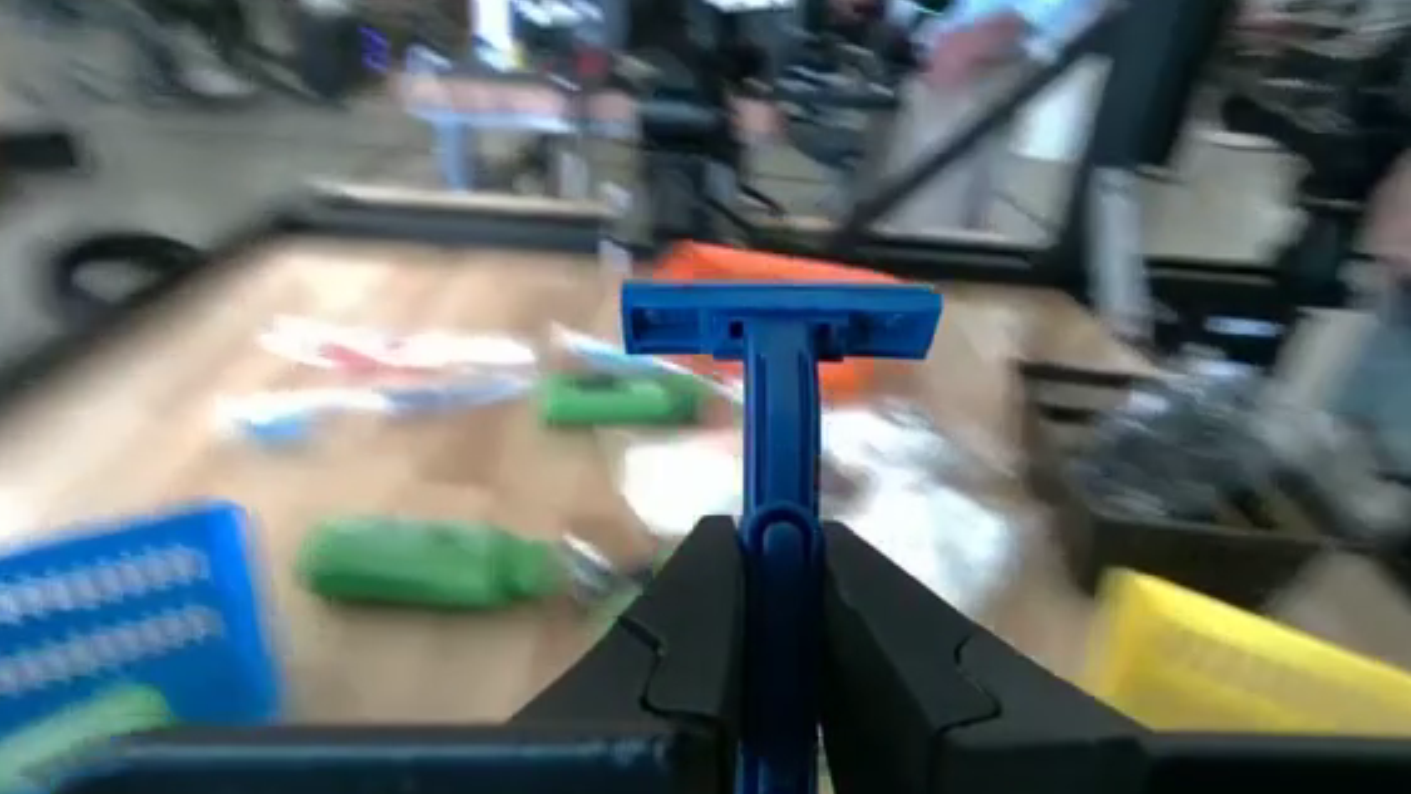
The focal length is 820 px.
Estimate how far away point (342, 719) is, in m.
0.29
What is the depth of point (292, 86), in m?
4.92
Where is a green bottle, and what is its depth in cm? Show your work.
Location: (377, 559)
Edge pixels: (302, 553), (563, 573)
Apparent size = sqrt((563 - 302)^2 + (573 - 553)^2) = 262 px
Real size ≈ 10.7 cm
Depth = focal length * real size / apparent size = 820 * 10.7 / 262 = 33.5 cm
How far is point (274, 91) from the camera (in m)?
5.01
